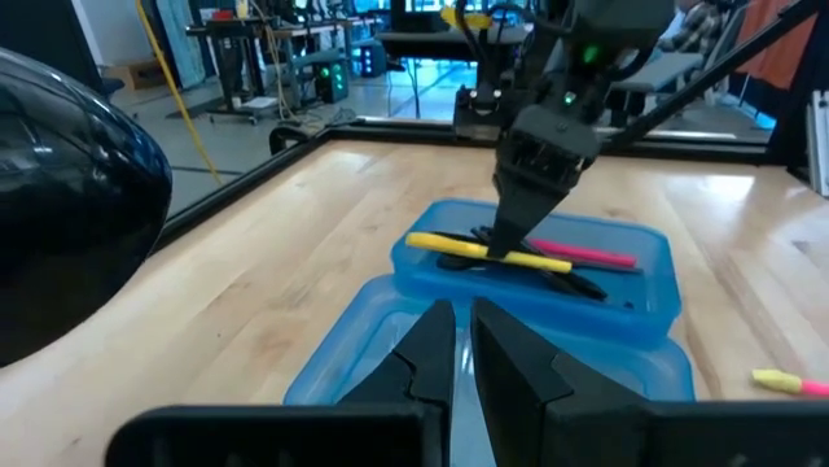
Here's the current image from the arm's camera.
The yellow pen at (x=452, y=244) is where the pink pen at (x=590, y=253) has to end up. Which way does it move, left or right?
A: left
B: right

A

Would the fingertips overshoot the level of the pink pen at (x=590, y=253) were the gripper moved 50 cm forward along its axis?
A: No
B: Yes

B

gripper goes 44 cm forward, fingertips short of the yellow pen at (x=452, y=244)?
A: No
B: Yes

A

